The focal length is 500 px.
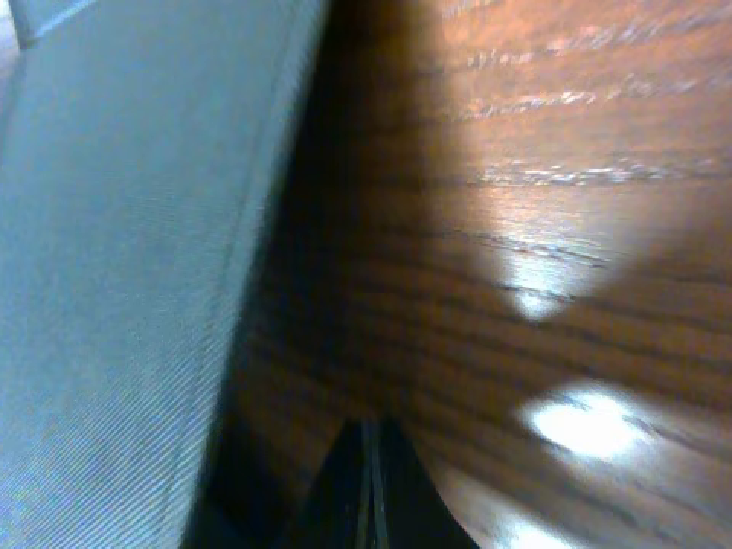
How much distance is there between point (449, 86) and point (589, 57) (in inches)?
0.78

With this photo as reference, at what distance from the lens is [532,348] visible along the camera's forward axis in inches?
2.87

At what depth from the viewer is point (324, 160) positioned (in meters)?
0.094

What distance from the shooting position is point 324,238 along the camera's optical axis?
3.91 inches

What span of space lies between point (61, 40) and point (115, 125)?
7.8cm

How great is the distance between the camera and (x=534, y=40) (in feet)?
0.202

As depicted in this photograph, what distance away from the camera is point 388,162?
8.3cm

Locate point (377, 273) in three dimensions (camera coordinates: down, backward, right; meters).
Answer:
(0.000, -0.091, 0.002)

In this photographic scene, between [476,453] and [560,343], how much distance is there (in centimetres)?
2.8

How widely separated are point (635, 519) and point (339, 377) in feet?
0.196

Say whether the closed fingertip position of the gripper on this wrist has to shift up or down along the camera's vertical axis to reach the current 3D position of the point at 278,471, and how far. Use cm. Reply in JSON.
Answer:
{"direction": "down", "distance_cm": 2.1}

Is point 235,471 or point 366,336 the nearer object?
point 366,336

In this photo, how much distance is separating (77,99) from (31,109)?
0.158ft

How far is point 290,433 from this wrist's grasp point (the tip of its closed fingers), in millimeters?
39

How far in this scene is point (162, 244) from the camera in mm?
86

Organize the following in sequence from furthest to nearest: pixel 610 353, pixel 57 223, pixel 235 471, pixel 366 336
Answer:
pixel 235 471 > pixel 57 223 > pixel 366 336 > pixel 610 353

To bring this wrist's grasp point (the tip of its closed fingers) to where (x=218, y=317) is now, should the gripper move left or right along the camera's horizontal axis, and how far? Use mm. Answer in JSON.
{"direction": "left", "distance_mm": 21}

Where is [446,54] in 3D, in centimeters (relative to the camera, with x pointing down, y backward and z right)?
(-3.2, -7.1, 1.1)

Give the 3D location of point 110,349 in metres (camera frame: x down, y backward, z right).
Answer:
(0.014, -0.090, -0.047)

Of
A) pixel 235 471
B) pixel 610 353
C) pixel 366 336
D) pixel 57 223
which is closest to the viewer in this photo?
pixel 610 353

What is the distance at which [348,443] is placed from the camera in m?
0.082

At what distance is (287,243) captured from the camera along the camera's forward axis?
10.8cm

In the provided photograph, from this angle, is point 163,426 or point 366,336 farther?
point 366,336

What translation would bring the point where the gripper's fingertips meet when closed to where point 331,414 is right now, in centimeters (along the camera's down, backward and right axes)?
(-0.2, -1.8, -0.7)

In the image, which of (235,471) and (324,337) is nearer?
(324,337)

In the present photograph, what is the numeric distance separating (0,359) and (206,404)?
99 millimetres

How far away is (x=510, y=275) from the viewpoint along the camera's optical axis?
0.238ft
